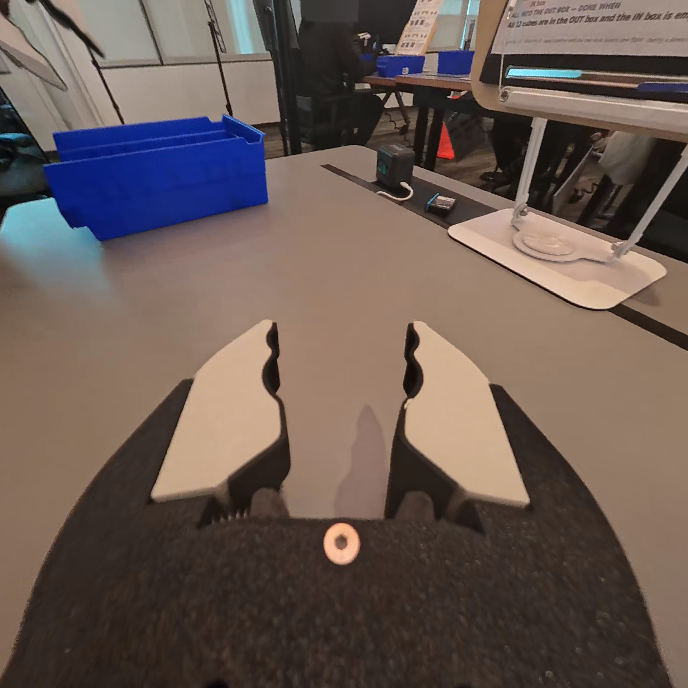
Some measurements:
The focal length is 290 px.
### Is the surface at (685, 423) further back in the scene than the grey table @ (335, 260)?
no

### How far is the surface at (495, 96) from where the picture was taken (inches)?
around 13 in

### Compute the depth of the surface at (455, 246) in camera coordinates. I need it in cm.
around 40 cm

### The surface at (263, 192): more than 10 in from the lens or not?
yes

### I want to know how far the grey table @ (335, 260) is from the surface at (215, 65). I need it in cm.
around 522 cm

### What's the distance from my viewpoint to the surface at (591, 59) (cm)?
around 26 cm

